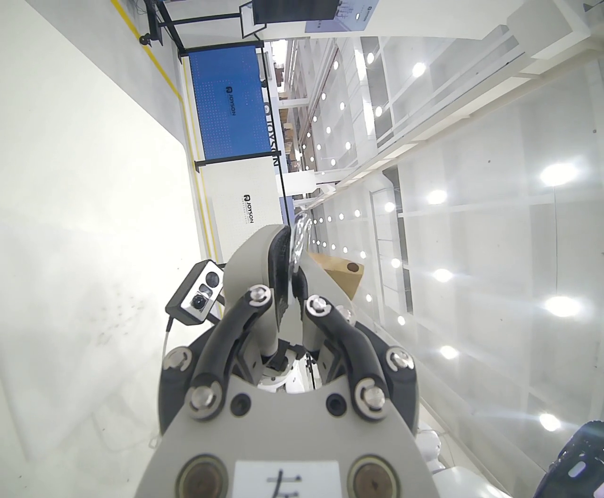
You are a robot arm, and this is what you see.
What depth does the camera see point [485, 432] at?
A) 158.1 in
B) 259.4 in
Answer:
B
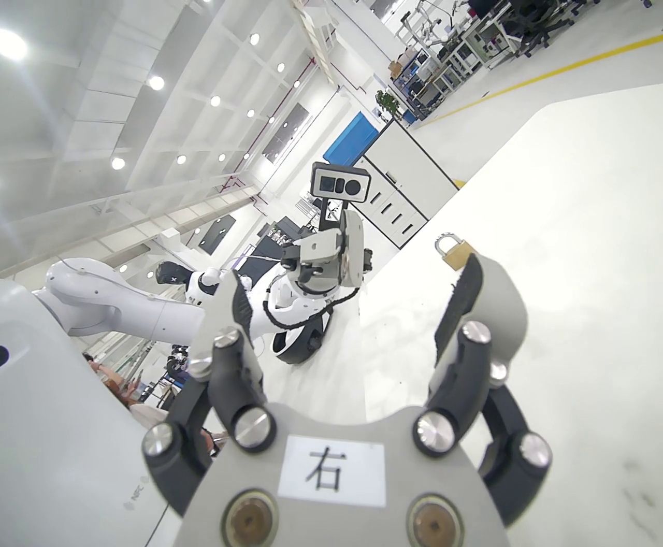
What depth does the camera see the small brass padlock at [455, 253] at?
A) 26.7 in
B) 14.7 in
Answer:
B
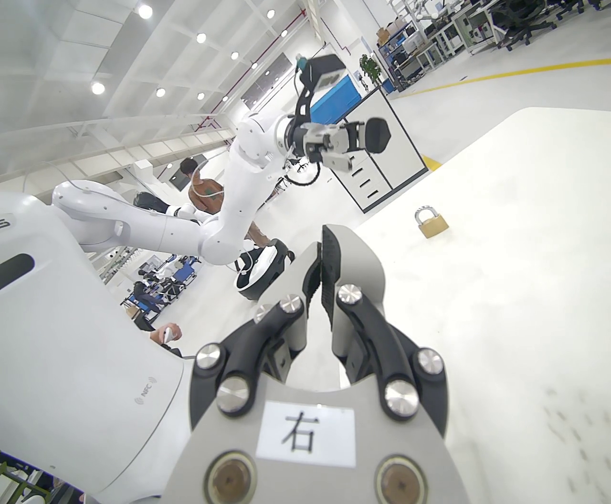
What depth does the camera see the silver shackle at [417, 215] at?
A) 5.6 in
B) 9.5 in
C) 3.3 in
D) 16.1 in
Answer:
D
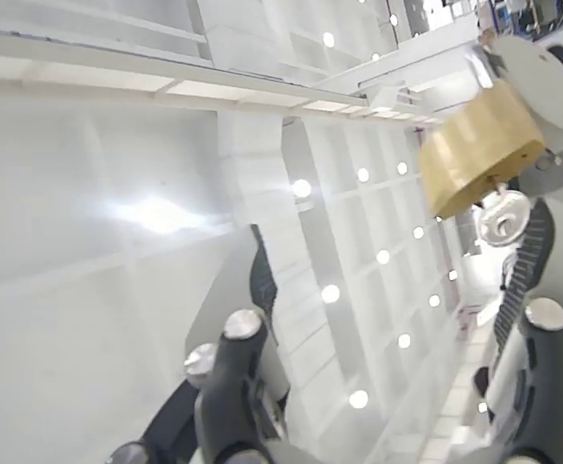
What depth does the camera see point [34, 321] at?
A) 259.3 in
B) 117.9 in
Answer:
B
